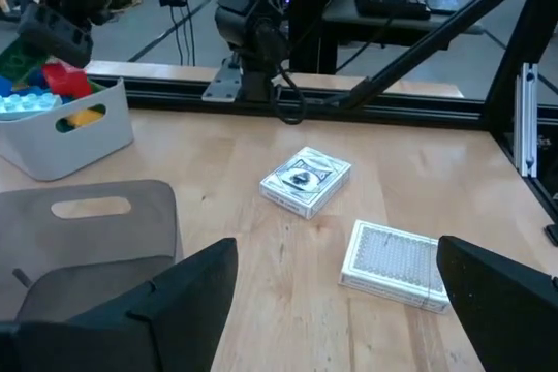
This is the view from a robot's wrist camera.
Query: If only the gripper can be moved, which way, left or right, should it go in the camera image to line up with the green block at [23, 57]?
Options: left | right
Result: left
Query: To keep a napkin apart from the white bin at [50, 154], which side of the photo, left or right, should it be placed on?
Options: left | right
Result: right
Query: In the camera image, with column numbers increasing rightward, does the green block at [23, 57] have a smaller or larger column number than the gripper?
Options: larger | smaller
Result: smaller
